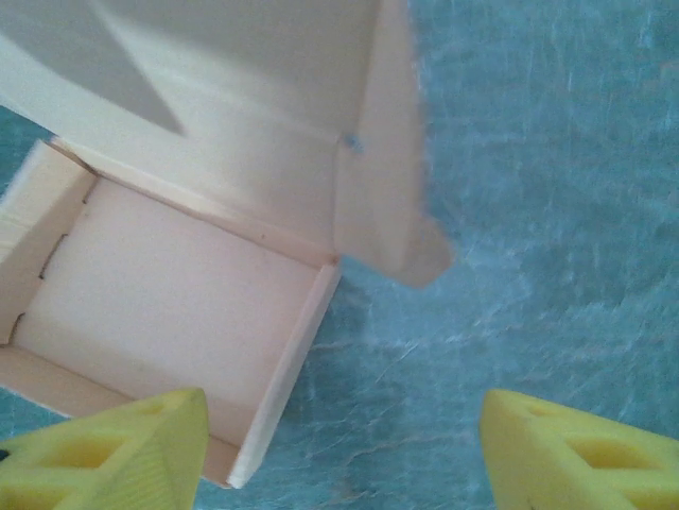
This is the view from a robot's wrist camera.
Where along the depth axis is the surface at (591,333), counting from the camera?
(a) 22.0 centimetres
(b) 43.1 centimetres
a
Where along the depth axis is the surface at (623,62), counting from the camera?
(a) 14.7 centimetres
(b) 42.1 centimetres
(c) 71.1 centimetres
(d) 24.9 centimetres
d
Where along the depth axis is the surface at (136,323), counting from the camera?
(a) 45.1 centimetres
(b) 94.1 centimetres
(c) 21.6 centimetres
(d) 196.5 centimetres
c
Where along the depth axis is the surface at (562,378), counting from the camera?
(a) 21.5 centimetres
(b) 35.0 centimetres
a
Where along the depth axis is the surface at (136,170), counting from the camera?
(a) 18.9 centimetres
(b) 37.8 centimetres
a
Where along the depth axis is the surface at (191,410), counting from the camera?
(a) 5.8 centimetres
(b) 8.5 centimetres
b
